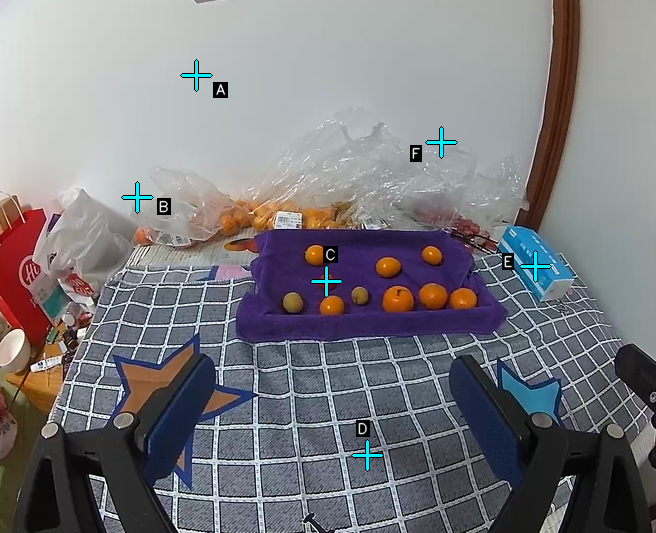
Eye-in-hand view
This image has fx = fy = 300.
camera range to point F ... 600 mm.
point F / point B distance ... 707 mm.
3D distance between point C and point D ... 251 mm.
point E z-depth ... 443 mm.
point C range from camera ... 437 mm.
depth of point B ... 585 mm.
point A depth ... 458 mm.
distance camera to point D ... 248 mm.
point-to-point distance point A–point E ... 730 mm.
